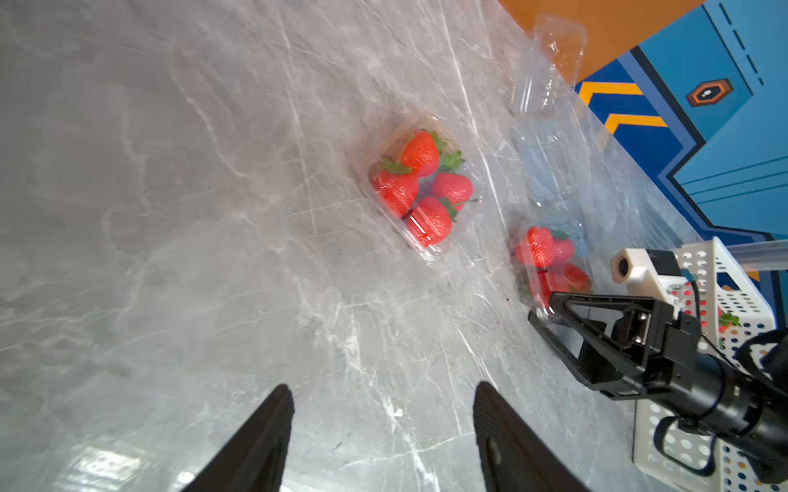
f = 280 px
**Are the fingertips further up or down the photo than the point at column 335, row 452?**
up

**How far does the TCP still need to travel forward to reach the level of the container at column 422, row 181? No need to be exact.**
about 17 cm

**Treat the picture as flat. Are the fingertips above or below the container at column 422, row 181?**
below

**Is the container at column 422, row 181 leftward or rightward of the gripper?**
right

